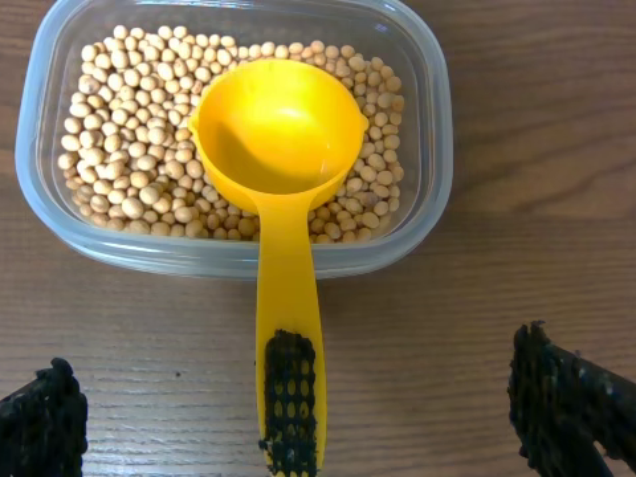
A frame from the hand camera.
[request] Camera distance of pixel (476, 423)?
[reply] 227 mm.
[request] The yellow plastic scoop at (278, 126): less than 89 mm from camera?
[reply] No.
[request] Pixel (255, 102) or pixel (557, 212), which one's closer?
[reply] Pixel (255, 102).
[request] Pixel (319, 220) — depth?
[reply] 182 mm.
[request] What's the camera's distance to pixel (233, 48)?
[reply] 192 mm.
